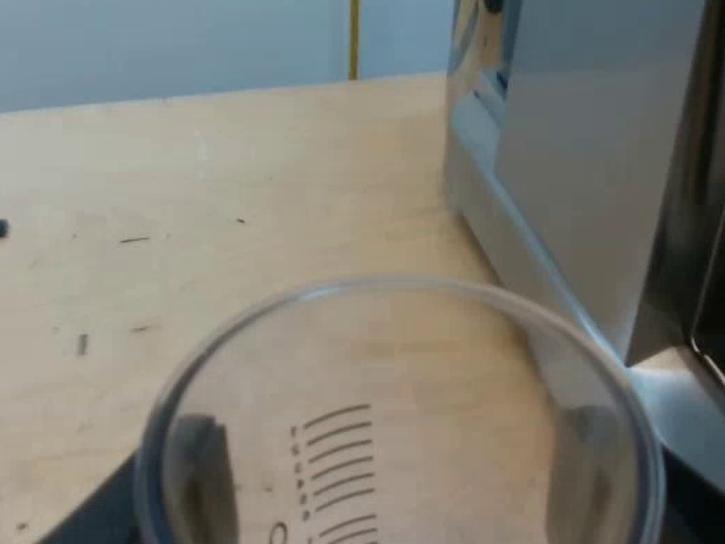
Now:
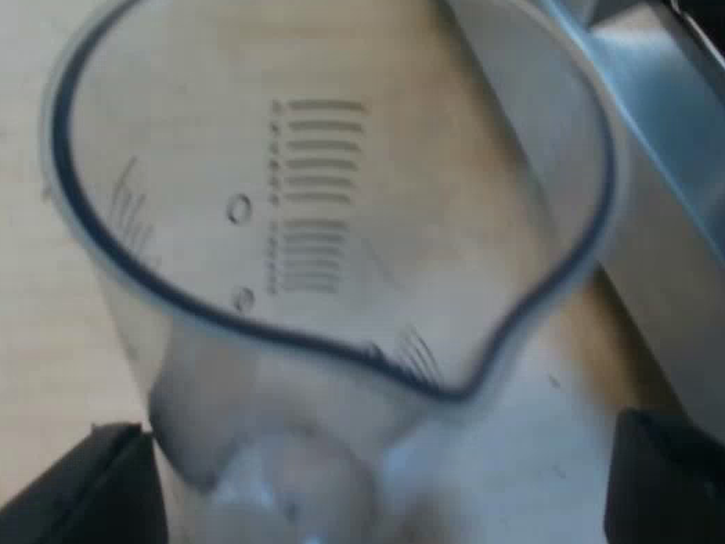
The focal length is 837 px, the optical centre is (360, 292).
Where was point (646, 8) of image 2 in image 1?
[673, 350]
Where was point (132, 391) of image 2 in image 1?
out of view
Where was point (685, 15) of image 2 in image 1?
[704, 355]
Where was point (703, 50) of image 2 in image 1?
[719, 383]
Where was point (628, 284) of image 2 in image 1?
out of view
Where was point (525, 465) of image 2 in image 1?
out of view
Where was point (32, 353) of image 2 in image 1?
out of view
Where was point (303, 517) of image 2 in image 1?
out of view
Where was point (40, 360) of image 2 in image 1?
out of view
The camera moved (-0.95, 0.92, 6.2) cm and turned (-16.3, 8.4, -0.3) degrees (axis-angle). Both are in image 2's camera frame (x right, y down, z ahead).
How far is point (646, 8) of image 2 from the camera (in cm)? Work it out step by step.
Same point in image 1: (673, 350)
Lens distortion: small
Corrected for the turn = (673, 350) rotated by (16.3, -8.4, 0.3) degrees = (544, 113)
Shift in y = 113 - 8 = 105 px
Pixels from centre = 113 - 292 = -179 px
Depth = (focal length · move down - pixels from centre · move ahead) / shift = (837 · 0.92 - (-179) · 6.2) / 105 = (770.04 - (-1109.8)) / 105 = 1879.84 / 105 = 17.9 cm
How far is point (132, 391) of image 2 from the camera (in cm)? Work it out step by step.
Same point in image 1: out of view, so can't triangulate
Depth ≈ 18.1 cm
